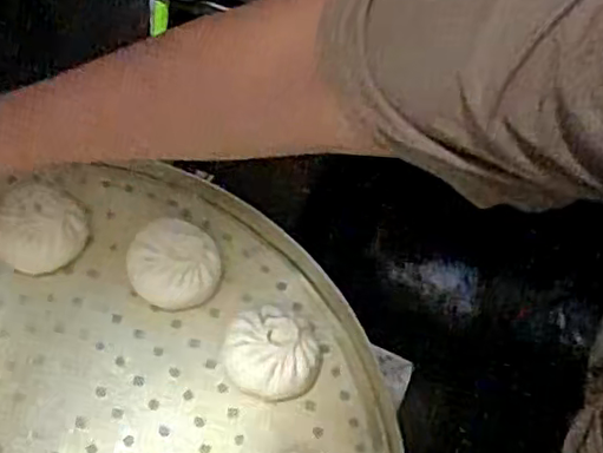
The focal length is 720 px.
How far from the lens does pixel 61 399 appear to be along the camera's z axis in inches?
18.74

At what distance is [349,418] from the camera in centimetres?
51.6

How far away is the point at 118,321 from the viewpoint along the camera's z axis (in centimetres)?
51.8

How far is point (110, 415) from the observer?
18.89 inches

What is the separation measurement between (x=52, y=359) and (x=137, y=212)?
13.9cm

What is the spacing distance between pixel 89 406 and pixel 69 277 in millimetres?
104

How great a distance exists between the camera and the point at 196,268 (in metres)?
0.510

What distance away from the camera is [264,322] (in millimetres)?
498

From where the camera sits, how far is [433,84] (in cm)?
33.2

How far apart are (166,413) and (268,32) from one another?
267mm

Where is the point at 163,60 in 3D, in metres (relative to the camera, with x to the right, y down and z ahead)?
(-0.079, -0.094, 0.407)

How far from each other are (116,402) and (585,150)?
0.334 meters

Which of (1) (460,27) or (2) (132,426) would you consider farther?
(2) (132,426)

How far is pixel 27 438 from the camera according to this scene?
0.455 m

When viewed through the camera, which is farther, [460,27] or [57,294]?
[57,294]

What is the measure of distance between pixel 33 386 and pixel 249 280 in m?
0.182

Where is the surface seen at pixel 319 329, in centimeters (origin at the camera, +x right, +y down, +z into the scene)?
(1.2, 7.8, 54.9)

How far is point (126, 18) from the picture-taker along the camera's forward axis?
0.957 metres

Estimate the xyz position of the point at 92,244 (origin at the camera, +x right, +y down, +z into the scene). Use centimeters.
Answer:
(-16.4, 1.4, 54.5)

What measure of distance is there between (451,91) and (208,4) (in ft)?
1.674
